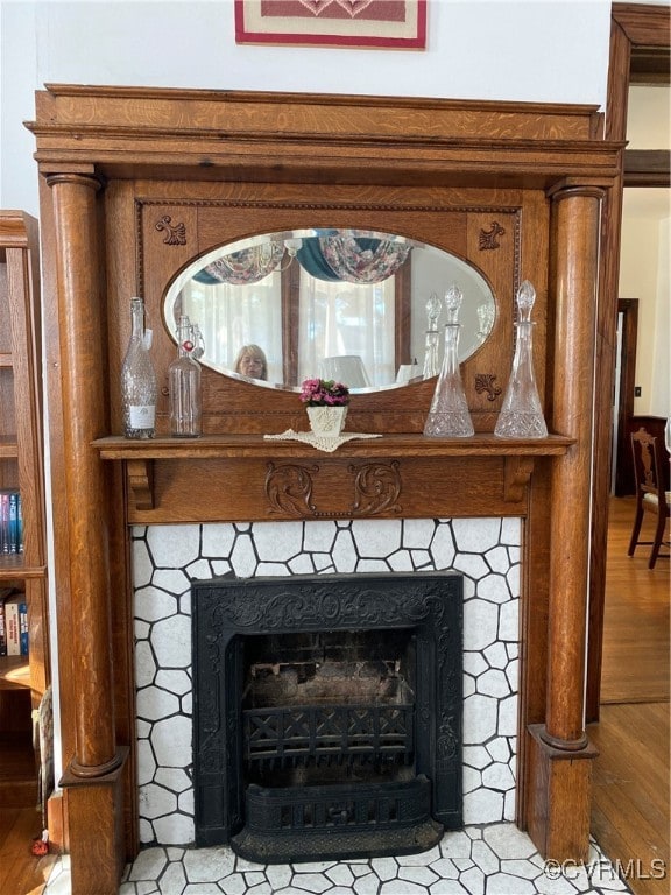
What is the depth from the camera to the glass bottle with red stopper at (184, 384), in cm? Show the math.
Opposite edges: (185, 316), (184, 438)
Actual size across the line of sight ~ 31.5 cm
Apparent size = sqrt((185 - 184)**2 + (438 - 316)**2) = 122 px
Focal length ~ 670 px
Distance from the camera = focal length * actual size / apparent size = 670 * 31.5 / 122 = 173.0 cm
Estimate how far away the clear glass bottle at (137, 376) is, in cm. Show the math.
Opposite edges: (139, 296), (139, 438)
Actual size across the line of sight ~ 35.9 cm
Apparent size = 438 - 296 = 142 px
Distance from the camera = focal length * actual size / apparent size = 670 * 35.9 / 142 = 169.4 cm
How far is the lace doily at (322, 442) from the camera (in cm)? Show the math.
Opposite edges: (263, 435), (376, 439)
Actual size across the line of sight ~ 27.9 cm
Apparent size = sqrt((376 - 263)**2 + (439 - 435)**2) = 113 px
Distance from the camera = focal length * actual size / apparent size = 670 * 27.9 / 113 = 165.4 cm
